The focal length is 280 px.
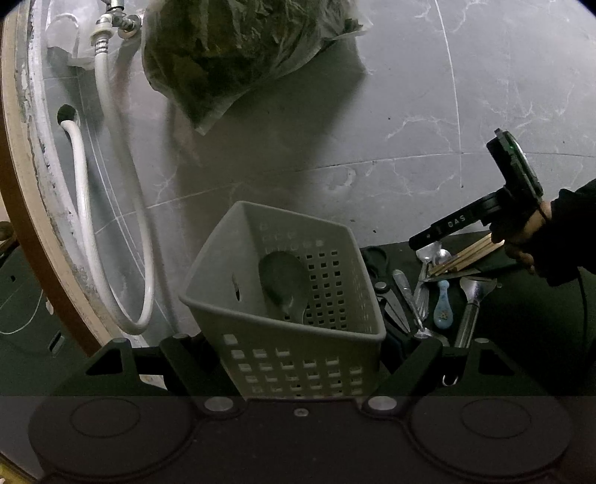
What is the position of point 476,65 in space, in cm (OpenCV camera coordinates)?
(26.7, -28.7, 28.4)

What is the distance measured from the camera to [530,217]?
0.215 meters

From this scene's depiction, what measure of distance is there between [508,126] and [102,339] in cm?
80.5

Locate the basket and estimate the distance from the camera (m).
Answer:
[282, 336], 0.104 m

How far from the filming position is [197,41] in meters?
0.178

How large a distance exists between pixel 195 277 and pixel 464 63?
44.8 cm

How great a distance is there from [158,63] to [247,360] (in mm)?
255

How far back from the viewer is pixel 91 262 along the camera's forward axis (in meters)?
0.258

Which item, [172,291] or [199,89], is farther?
[172,291]

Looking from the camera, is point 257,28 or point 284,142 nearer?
point 257,28

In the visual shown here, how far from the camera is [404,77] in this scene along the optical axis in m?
0.313

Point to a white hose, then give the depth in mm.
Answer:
(86, 209), 256 mm

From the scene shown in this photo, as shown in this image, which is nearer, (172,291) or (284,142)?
(284,142)

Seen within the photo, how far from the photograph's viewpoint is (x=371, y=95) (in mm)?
332

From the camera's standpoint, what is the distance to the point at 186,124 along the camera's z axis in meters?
0.362

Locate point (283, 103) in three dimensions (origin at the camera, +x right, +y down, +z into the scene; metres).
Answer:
(-0.023, -0.209, 0.345)

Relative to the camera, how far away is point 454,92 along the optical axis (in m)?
0.313

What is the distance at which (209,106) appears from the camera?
0.252 meters

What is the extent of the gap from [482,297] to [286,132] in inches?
13.19
